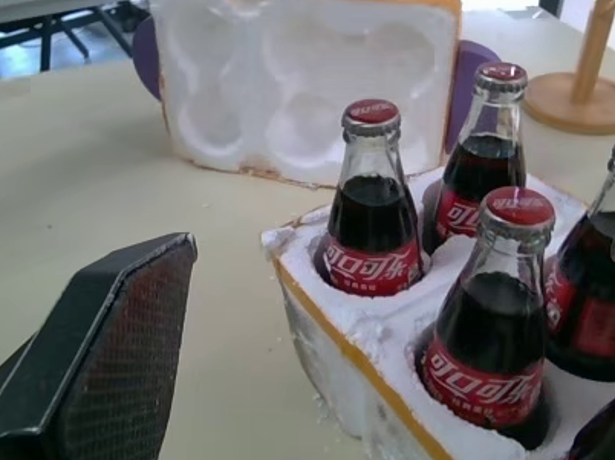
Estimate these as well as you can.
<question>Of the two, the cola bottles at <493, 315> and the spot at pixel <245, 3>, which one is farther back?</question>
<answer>The spot at pixel <245, 3>.</answer>
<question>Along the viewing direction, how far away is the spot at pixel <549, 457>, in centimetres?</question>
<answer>26.1 cm.</answer>
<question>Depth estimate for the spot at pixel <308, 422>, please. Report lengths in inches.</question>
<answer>14.2 in.</answer>
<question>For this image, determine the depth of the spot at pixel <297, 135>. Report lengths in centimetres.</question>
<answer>53.1 cm.</answer>
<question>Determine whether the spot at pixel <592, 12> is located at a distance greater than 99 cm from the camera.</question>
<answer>No.</answer>
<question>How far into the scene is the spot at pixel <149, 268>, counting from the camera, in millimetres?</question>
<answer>81 mm.</answer>
